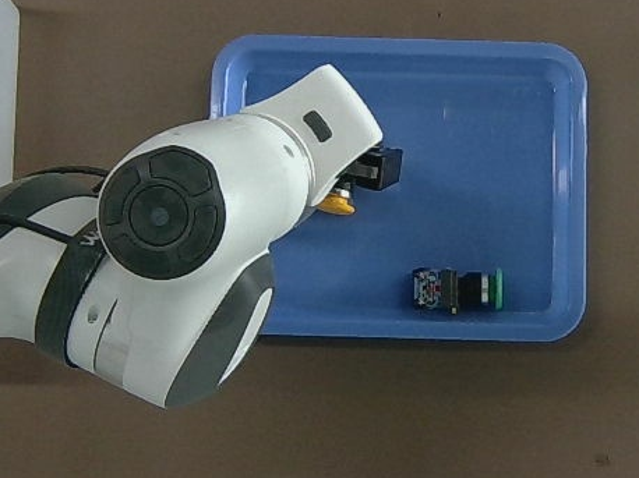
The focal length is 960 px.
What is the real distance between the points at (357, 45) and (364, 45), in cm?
0.6
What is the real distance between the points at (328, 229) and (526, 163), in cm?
19.2
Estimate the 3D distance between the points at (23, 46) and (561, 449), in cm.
61.6
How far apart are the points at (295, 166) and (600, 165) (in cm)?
36.4
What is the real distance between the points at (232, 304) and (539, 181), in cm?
39.4
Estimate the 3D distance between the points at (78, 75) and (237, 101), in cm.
15.3
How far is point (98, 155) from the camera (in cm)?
88.5
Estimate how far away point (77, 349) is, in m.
0.57
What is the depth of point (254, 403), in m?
0.85
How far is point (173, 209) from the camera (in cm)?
51.1
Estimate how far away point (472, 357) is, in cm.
86.1
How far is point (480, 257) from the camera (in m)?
0.87
